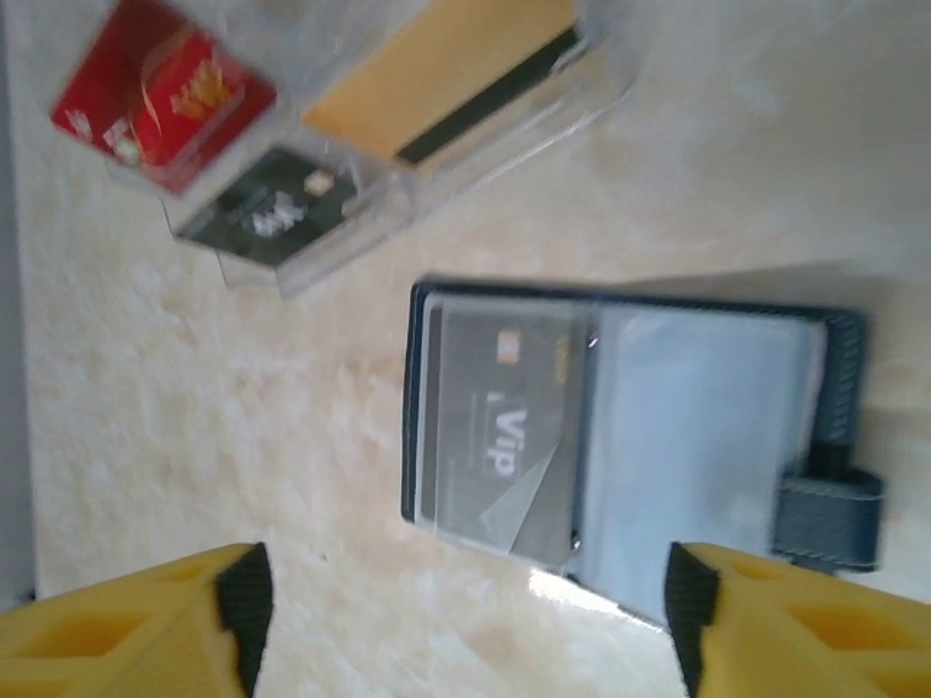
Is the dark VIP card at pixel x=285, y=202 horizontally offset to the right of the gripper?
=> no
left or right: which way must the red card at pixel x=156, y=95 shift to be centred horizontally in the frame?
=> right
Should the dark VIP card at pixel x=285, y=202 go down or up in the frame in order to reach the red card at pixel x=156, y=95?
=> up
